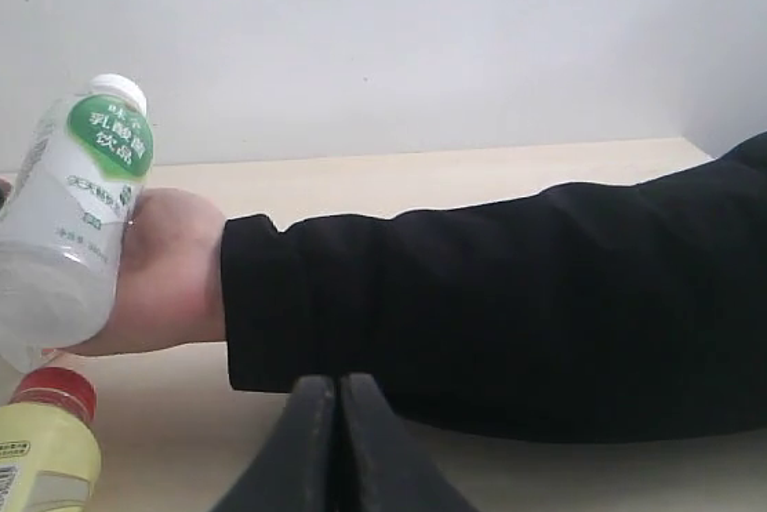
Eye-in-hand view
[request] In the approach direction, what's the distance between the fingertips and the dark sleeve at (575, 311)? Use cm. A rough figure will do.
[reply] 15 centimetres from the fingertips.
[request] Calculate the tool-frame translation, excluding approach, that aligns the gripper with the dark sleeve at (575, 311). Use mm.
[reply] Move 103 millimetres right and 54 millimetres down.
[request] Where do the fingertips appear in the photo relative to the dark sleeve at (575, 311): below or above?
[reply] In the photo, the fingertips are below the dark sleeve at (575, 311).
